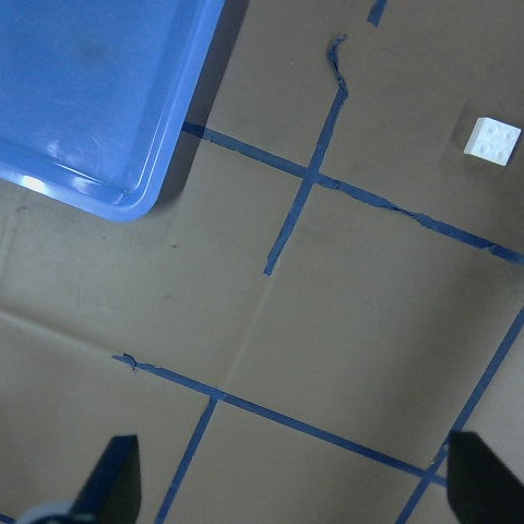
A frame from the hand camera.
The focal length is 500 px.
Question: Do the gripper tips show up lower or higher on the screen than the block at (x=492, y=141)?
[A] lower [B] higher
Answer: A

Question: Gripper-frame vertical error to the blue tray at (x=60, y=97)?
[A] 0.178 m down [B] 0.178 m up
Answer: B

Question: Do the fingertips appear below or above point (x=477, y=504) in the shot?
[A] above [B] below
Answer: A

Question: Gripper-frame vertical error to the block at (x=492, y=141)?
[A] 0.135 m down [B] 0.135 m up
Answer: B

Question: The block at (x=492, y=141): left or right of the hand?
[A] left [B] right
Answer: B

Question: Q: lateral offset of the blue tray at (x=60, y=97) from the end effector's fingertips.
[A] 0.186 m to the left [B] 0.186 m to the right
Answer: A

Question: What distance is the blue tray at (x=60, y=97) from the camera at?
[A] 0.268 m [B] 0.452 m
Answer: B

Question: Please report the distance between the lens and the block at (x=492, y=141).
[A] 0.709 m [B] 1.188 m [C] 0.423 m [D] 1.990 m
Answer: C

